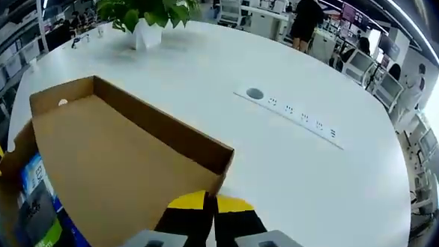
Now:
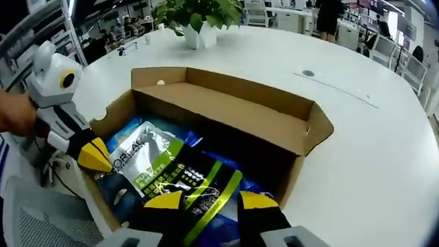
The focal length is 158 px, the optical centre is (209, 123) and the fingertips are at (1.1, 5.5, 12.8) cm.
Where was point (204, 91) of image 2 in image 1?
[106, 114]
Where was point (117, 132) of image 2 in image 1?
[28, 163]
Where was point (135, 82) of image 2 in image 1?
[35, 109]
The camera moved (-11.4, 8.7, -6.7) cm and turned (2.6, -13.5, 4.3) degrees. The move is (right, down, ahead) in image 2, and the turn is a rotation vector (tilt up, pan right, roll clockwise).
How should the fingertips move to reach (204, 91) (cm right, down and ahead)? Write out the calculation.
In image 1: (106, 114)
Lens distortion: too large to triangulate
Estimated depth ~ 31.4 cm
Right of the camera = (x - centre x) * depth / focal length = (204 - 209) * 31.4 / 158 = -1.0 cm
Down from the camera = (y - centre y) * depth / focal length = (91 - 123) * 31.4 / 158 = -6.4 cm
From the fingertips = (right, down, depth) - fingertips = (-1.0, -6.4, 31.4) - (1.1, 5.5, 12.8) = (-2.1, -11.9, 18.6) cm
Between the fingers? no
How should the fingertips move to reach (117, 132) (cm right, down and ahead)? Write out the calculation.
In image 1: (28, 163)
Lens distortion: too large to triangulate
Estimated depth ~ 26.7 cm
Right of the camera ~ -17.6 cm
Down from the camera ~ 1.6 cm
From the fingertips = (right, down, depth) - fingertips = (-17.6, 1.6, 26.7) - (1.1, 5.5, 12.8) = (-18.7, -3.9, 13.9) cm
Between the fingers? no
